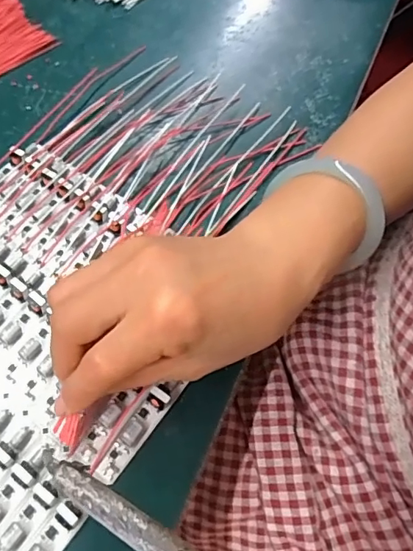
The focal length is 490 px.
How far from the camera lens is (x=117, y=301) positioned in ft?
0.688

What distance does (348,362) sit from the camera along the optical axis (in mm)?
335

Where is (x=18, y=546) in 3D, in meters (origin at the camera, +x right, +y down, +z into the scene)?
(-0.092, 0.132, 0.222)

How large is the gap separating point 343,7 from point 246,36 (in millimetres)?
104

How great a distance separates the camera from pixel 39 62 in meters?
0.387

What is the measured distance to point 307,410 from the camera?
1.179 feet

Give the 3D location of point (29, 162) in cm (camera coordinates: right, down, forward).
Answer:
(-12.4, -7.8, 32.2)

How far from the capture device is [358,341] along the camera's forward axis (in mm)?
343

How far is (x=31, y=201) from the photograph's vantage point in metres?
0.312

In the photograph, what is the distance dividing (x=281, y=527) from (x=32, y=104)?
34.9cm

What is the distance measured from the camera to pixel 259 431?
33.6 cm

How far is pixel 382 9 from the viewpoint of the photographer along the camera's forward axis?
49.2cm

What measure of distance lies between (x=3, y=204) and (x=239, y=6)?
30.3 centimetres

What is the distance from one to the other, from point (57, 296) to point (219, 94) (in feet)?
0.806

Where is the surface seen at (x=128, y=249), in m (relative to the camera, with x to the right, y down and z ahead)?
(-0.038, -0.012, 0.224)

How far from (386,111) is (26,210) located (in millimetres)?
238

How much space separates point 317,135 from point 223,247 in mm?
197

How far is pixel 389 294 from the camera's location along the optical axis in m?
0.344
